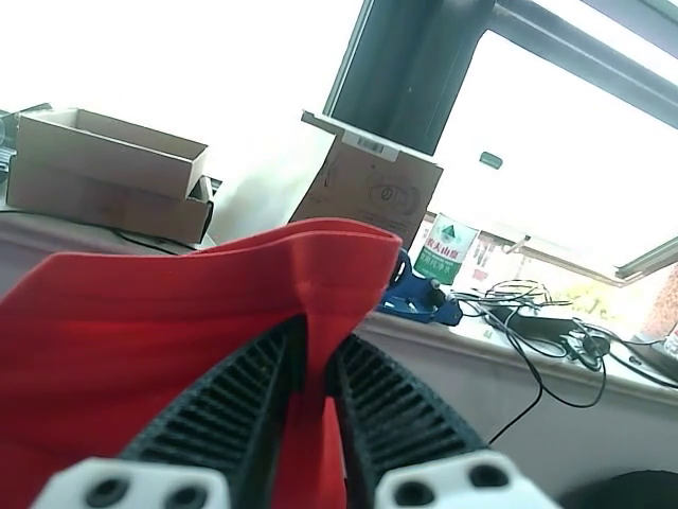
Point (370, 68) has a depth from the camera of 0.742 m.
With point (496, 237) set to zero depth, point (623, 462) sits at -0.276 m.
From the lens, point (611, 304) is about 1.185 m away.
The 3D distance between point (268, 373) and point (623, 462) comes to 0.862 m.
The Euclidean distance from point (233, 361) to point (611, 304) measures 1.271 m.
